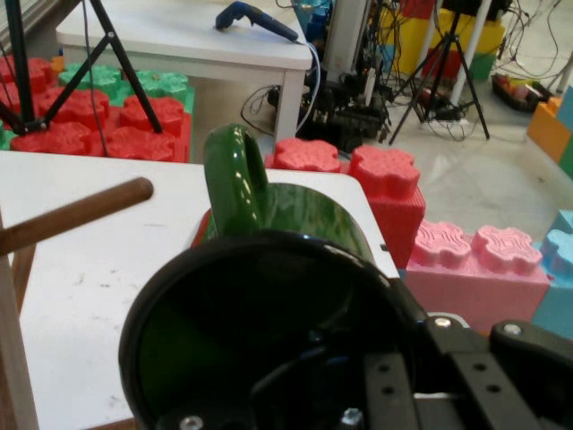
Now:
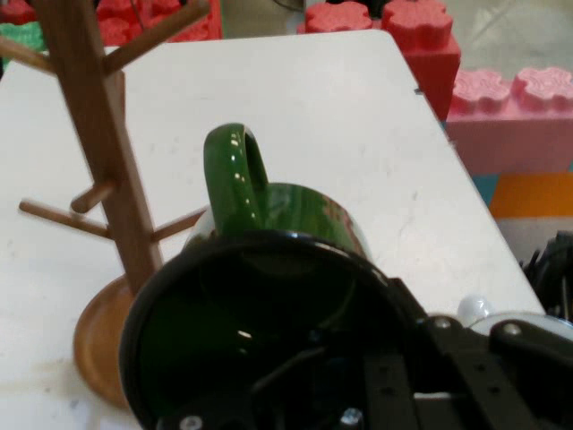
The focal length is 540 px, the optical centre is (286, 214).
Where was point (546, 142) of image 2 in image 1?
[504, 303]
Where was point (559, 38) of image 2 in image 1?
[512, 193]
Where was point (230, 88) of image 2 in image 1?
[185, 217]
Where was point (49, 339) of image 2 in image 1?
out of view
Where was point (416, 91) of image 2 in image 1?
[383, 247]
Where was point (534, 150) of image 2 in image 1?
[491, 310]
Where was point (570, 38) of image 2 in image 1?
[523, 195]
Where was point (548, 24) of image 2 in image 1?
[503, 179]
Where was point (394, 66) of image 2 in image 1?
[361, 216]
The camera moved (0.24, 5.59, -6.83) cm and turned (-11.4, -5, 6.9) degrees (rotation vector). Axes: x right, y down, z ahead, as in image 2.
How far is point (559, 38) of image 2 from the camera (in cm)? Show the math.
Same point in image 1: (512, 193)
Lens distortion: small
Corrected for the turn = (512, 193) rotated by (11.4, 5, -6.9) degrees = (567, 47)
Shift in y = 47 − 38 = 9 px, too small to triangulate
Depth by eye ≈ 205.7 cm
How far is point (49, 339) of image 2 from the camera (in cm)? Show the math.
Same point in image 1: out of view, so can't triangulate
Depth by eye ≈ 48.8 cm
